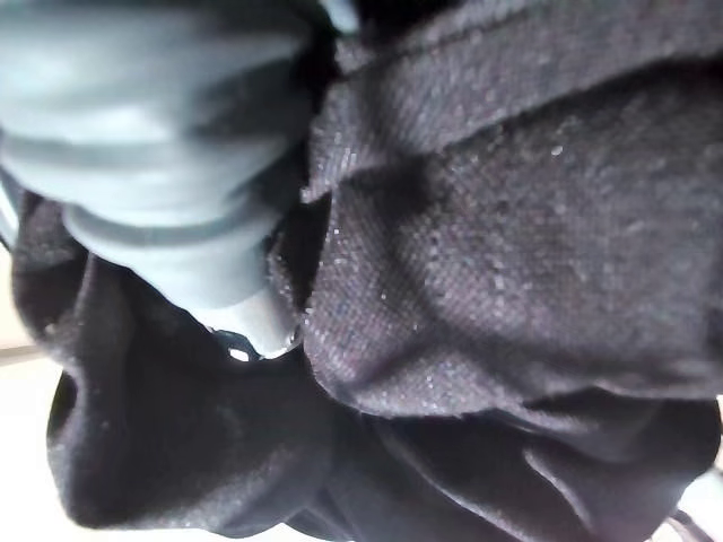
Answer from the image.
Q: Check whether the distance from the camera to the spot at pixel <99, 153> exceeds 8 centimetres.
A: No
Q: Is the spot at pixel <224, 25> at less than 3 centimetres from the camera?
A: No
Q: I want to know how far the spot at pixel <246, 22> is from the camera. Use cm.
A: 4.5
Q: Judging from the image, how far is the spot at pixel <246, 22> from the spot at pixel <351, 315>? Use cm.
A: 4.4
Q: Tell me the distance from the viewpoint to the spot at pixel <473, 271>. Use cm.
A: 5.9
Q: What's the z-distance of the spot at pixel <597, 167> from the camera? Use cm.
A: 5.0
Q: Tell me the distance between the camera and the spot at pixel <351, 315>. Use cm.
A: 6.2
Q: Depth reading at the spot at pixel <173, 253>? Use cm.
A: 6.3
